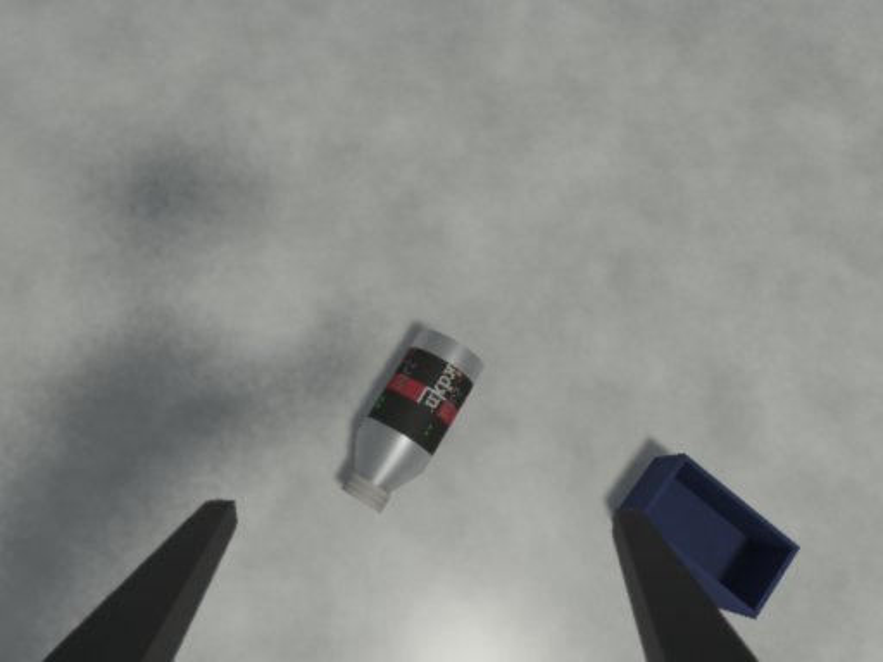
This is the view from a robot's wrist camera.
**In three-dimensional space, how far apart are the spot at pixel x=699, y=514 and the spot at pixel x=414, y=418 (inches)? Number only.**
8.6

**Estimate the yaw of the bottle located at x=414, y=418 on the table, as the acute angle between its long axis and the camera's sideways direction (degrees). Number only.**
59

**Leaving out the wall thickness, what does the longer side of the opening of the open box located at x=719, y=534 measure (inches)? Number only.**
3.4

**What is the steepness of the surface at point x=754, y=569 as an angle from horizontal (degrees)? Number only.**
90

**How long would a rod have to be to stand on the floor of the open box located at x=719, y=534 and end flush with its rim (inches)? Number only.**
1.8

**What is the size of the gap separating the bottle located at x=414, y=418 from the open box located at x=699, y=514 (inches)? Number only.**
5.1

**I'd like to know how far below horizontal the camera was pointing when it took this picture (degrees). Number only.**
75

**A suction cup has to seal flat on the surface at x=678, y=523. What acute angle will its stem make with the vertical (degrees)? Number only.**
0

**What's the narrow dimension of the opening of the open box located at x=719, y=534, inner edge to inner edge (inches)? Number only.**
1.9

